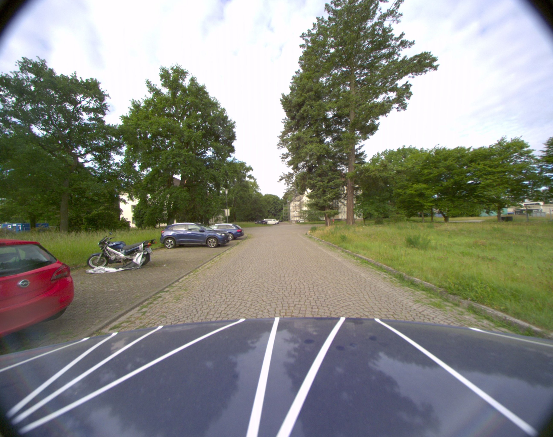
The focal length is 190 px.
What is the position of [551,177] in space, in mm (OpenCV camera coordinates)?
(27223, -4308, 19324)

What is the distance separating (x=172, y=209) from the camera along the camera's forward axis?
28.6 metres

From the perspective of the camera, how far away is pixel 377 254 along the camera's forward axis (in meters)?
7.59

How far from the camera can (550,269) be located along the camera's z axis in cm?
522

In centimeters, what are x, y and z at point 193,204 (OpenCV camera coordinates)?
(-2093, -408, 4839)

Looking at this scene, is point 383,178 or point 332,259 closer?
point 332,259

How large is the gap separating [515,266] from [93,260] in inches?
524

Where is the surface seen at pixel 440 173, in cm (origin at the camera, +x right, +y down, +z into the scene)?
(2128, -612, 2529)

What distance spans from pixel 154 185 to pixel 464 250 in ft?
123

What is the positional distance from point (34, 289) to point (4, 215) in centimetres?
4825

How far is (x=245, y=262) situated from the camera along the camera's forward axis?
7868 mm

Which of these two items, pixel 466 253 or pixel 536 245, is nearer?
pixel 466 253

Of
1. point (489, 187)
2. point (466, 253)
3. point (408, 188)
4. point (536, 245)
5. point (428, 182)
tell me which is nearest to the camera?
point (466, 253)

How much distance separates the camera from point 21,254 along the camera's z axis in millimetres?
2917

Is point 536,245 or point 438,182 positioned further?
point 438,182

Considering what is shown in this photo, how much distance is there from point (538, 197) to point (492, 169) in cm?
477

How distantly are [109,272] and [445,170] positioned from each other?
33.8 meters

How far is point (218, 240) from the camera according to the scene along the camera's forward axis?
11.9 m

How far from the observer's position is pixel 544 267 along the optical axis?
215 inches

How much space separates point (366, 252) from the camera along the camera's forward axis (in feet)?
27.0

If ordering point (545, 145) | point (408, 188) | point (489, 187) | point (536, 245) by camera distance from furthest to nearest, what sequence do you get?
1. point (408, 188)
2. point (489, 187)
3. point (545, 145)
4. point (536, 245)

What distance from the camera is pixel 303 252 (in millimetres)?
9858

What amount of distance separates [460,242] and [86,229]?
39.8 meters
